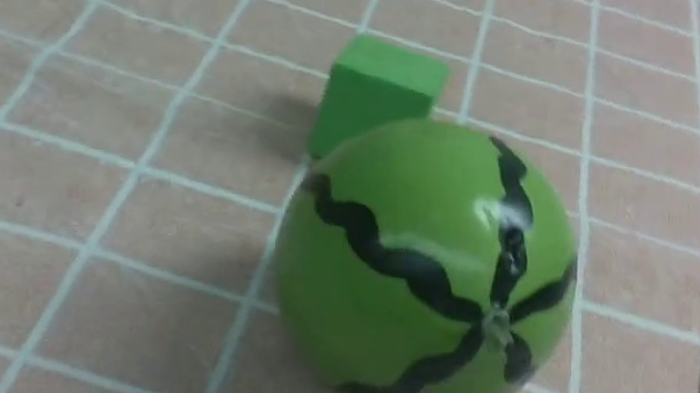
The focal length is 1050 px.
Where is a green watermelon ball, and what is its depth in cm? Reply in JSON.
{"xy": [426, 257], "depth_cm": 23.8}
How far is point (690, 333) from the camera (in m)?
0.335
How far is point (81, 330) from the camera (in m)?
0.284
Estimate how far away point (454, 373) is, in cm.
24.3
